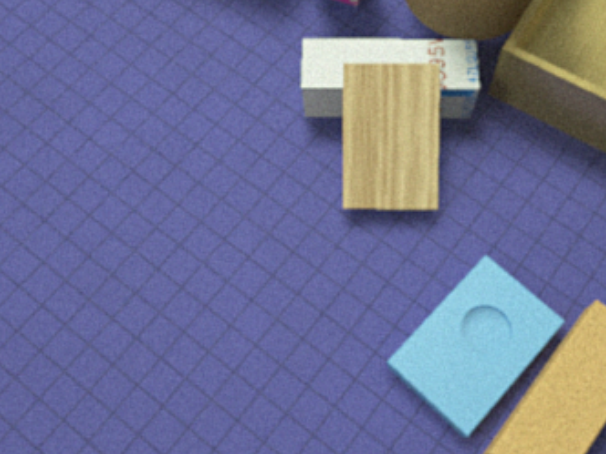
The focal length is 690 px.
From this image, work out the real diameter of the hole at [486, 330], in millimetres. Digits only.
25
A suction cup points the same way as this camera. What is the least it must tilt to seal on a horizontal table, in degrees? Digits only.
22
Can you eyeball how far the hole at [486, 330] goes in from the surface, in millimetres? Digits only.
3
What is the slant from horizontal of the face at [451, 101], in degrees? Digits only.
90
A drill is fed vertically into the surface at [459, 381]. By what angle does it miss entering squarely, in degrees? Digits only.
0
